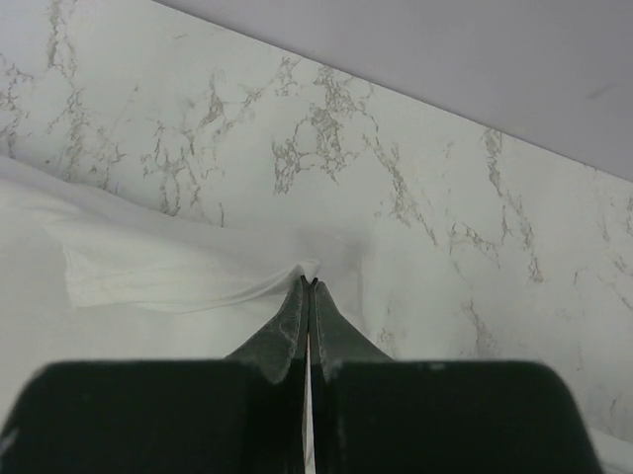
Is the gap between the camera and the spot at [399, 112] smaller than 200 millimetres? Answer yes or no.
no
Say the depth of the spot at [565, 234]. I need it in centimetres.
35.3 centimetres
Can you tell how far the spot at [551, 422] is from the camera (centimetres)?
3.0 centimetres
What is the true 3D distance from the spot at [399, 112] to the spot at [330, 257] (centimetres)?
15.6 centimetres
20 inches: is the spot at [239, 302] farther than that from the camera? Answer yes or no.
no
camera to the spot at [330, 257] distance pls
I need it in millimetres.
321 millimetres
